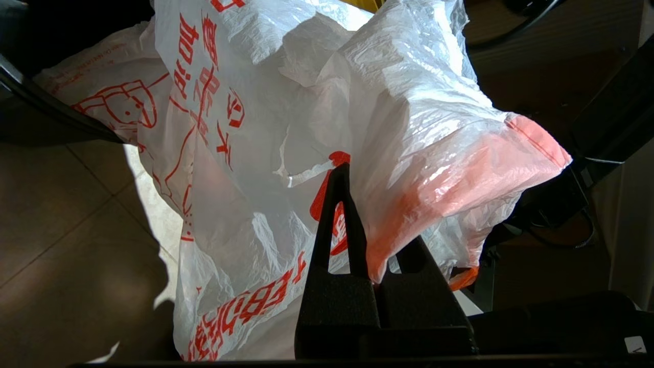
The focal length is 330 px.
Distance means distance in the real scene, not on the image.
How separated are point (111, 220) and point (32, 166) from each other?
125 millimetres

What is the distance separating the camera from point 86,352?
488 mm

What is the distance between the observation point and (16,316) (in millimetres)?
429

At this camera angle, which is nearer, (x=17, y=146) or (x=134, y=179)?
(x=17, y=146)

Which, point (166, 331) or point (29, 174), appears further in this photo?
point (166, 331)

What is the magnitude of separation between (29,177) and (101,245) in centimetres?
13.3

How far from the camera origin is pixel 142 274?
0.564 m

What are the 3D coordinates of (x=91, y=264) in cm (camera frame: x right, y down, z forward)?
(-35.3, 11.9, 50.2)

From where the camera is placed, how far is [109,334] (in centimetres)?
51.5

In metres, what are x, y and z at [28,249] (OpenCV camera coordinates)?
(-0.395, 0.085, 0.443)

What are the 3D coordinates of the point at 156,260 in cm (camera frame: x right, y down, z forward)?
(-29.8, 13.2, 58.5)

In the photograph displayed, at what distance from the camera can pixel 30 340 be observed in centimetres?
43.9

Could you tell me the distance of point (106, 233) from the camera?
0.522 metres

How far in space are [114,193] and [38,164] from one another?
10.4 cm

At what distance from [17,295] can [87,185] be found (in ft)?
0.540

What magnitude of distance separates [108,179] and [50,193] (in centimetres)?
7.8

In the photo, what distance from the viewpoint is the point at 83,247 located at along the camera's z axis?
49.5cm

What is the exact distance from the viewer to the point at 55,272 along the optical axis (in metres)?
0.465

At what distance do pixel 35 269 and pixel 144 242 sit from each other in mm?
148

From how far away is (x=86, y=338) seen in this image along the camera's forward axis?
490 millimetres
